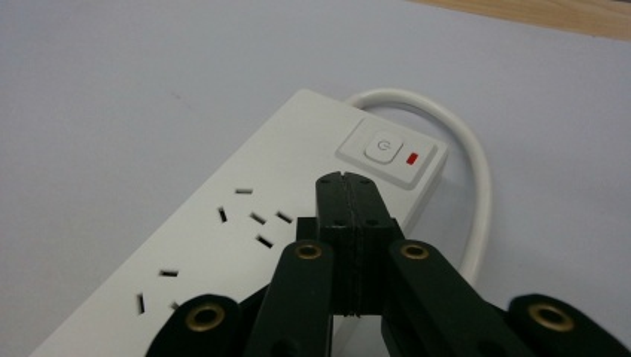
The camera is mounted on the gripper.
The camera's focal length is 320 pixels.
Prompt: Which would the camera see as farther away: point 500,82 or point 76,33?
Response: Point 76,33

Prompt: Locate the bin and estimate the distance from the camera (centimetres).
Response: Bin not found

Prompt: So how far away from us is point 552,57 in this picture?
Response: Around 20.9 cm

